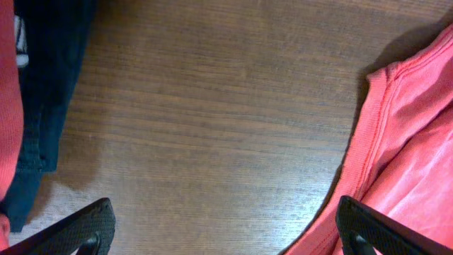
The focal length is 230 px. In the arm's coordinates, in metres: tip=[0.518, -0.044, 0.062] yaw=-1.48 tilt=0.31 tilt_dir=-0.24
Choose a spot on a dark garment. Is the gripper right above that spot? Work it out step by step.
Dark garment: pixel (57, 18)
Where the gripper would land: (215, 160)
Error right in the image ≈ -0.079 m
Error up in the image ≈ 0.081 m
Image right, in the arm's axes = (cos(yaw), sin(yaw)) = (cos(-1.48), sin(-1.48)) = (0.091, -0.996)
Image up, in the arm's axes = (-sin(yaw), cos(yaw)) = (0.996, 0.091)
Move = error right · image right + error up · image up = -0.079 · (0.091, -0.996) + 0.081 · (0.996, 0.091) = (0.073, 0.086) m
Target = tip + move = (0.518, -0.044) + (0.073, 0.086) = (0.591, 0.042) m
Distance to move = √(0.073² + 0.086²) = 0.113 m
Lined up (within 0.02 m)? 0.113 ≥ 0.02, so no
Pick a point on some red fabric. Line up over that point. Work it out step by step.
Red fabric: pixel (400, 151)
Where the gripper would land: (215, 160)
Error right in the image ≈ 0.143 m
Error up in the image ≈ 0.004 m
Image right, in the arm's axes = (cos(yaw), sin(yaw)) = (cos(-1.48), sin(-1.48)) = (0.091, -0.996)
Image up, in the arm's axes = (-sin(yaw), cos(yaw)) = (0.996, 0.091)
Move = error right · image right + error up · image up = 0.143 · (0.091, -0.996) + 0.004 · (0.996, 0.091) = (0.017, -0.142) m
Target = tip + move = (0.518, -0.044) + (0.017, -0.142) = (0.535, -0.186) m
Distance to move = √(0.017² + (-0.142)²) = 0.143 m
Lined up before the move (within 0.02 m)? 0.143 ≥ 0.02, so no
